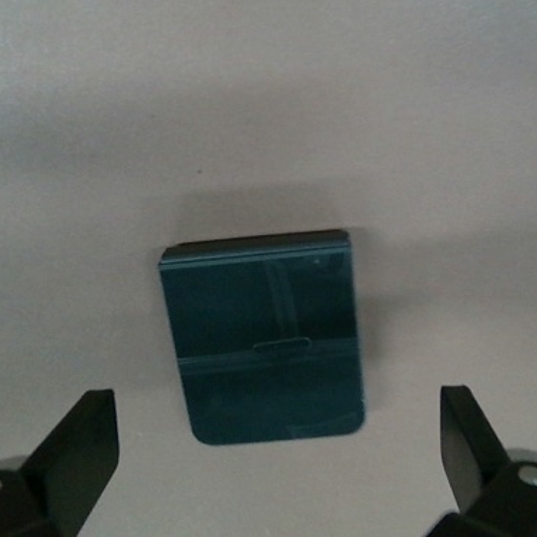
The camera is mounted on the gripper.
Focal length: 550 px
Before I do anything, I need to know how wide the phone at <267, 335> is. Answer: In reality, the phone at <267, 335> is 7 centimeters wide.
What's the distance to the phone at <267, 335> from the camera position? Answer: The camera sees the phone at <267, 335> at a depth of 21 centimeters.
